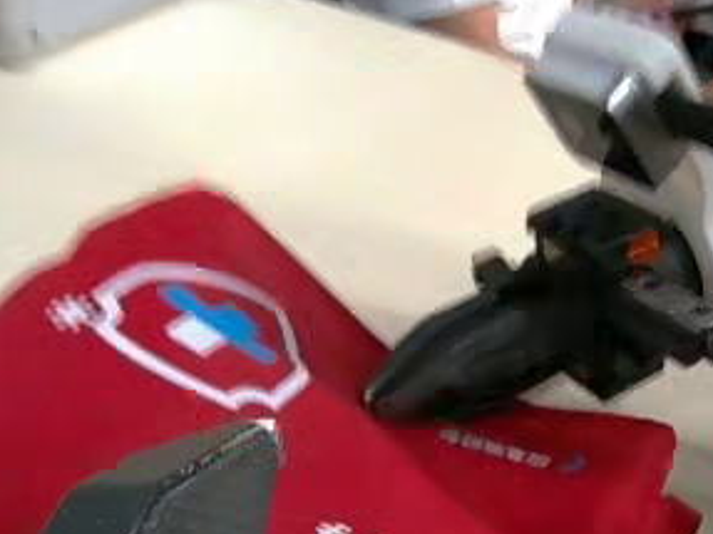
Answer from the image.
The distance between the camera and pixel (304,289) comes out to 31.3 cm.
How much farther pixel (508,423) is than pixel (13,403) from the camera: 5.4 cm.
When pixel (706,324) and pixel (36,6) are compared by camera distance, the farther is pixel (36,6).
Seen from the camera, pixel (642,378) lies further off than pixel (376,453) by about 6.6 cm.
distance from pixel (36,6) to pixel (13,403) is roughly 41.9 cm
